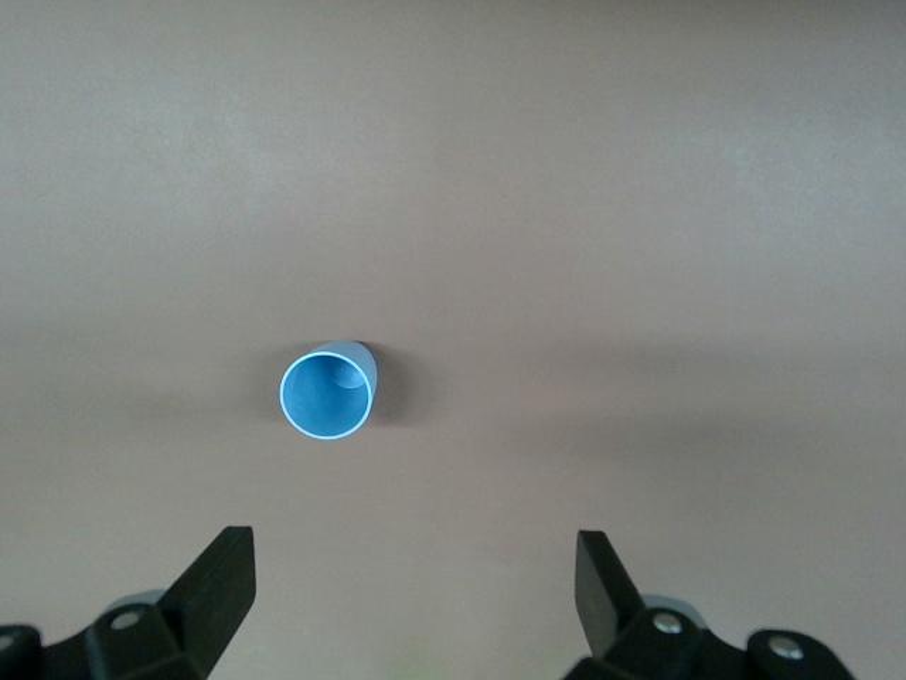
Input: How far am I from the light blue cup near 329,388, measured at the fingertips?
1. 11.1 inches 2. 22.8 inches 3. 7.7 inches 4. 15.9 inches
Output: 4. 15.9 inches
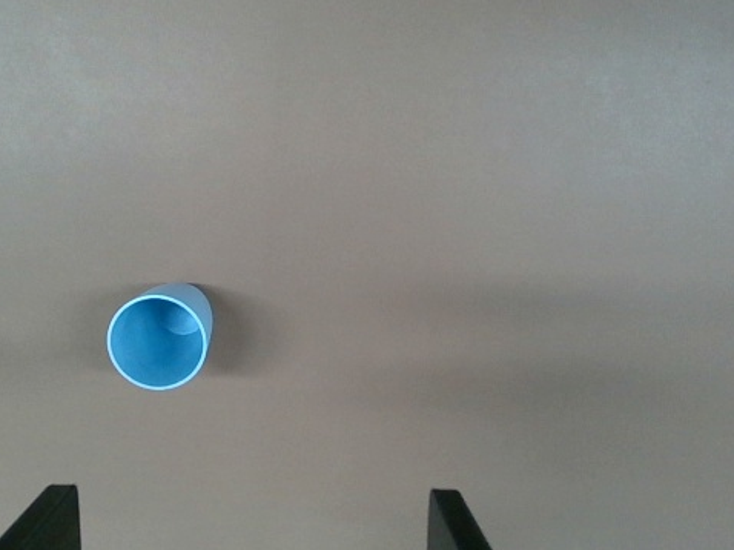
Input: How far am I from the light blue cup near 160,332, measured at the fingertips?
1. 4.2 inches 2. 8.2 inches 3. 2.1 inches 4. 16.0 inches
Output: 4. 16.0 inches
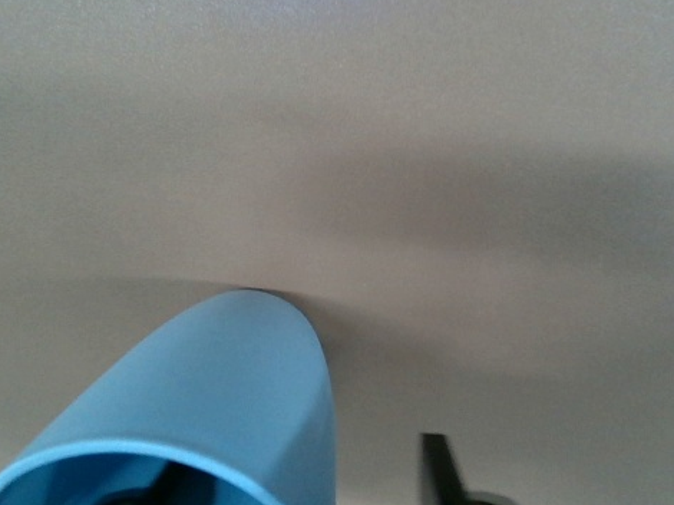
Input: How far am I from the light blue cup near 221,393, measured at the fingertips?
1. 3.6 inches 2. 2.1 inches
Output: 2. 2.1 inches
